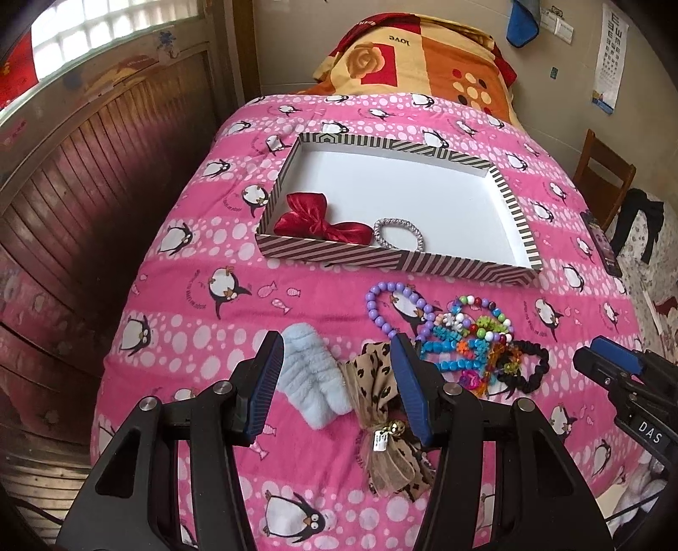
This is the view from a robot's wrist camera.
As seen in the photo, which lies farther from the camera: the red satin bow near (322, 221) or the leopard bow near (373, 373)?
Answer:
red satin bow
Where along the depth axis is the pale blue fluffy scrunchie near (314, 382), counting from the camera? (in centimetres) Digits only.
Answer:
18.0
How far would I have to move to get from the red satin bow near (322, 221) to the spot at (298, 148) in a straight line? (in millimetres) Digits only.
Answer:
166
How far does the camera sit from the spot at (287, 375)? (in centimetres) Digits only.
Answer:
17.6
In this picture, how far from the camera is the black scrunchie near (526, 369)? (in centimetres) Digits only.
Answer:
21.2
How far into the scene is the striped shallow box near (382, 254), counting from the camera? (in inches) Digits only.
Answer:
9.9
